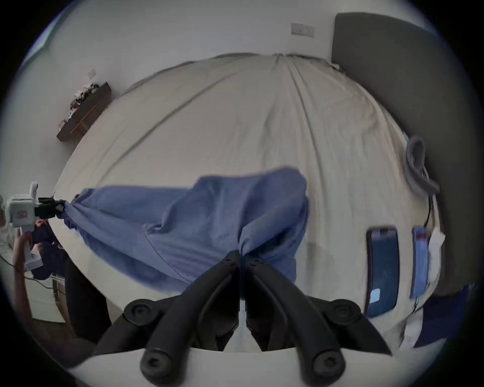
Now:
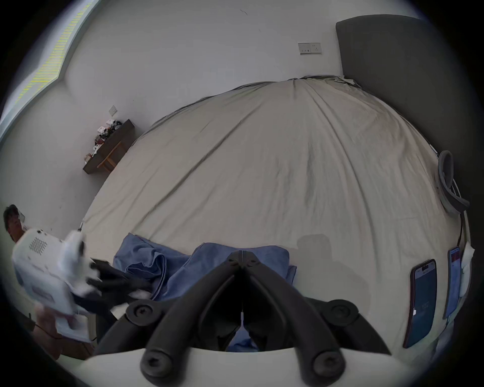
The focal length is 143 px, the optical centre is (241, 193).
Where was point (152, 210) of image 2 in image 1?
[117, 162]
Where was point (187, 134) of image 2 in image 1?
[161, 94]
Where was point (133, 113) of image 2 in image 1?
[111, 76]
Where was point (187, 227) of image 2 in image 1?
[145, 172]
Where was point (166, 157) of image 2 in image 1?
[137, 114]
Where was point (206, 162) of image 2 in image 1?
[173, 116]
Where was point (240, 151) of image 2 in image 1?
[205, 108]
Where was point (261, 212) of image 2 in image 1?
[213, 156]
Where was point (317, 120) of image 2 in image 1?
[287, 89]
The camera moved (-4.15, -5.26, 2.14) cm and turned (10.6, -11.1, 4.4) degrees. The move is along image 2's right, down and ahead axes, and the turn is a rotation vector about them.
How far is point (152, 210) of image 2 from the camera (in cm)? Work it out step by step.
In image 1: (117, 162)
Lens distortion: too large to triangulate
Depth ≈ 37.3 cm
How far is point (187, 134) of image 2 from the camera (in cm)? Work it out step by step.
In image 1: (161, 94)
Lens distortion: too large to triangulate
Depth ≈ 63.6 cm
